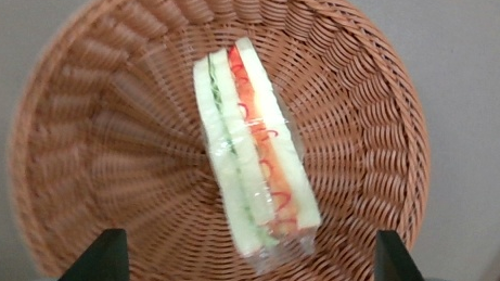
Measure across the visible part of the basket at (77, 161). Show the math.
Real span: about 29.1 cm
Edges: (9, 158), (428, 158)
Apparent span = 428 - 9 = 419 px
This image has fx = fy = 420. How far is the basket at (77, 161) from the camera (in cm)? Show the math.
Distance from the camera = focal length * real span / apparent span = 420 * 29.1 / 419 = 29.2 cm
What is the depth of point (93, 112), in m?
0.323
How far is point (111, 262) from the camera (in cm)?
13.4
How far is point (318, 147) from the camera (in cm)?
33.5
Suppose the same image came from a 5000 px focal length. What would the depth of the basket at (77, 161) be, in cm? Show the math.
Distance from the camera = focal length * real span / apparent span = 5000 * 29.1 / 419 = 347.3 cm
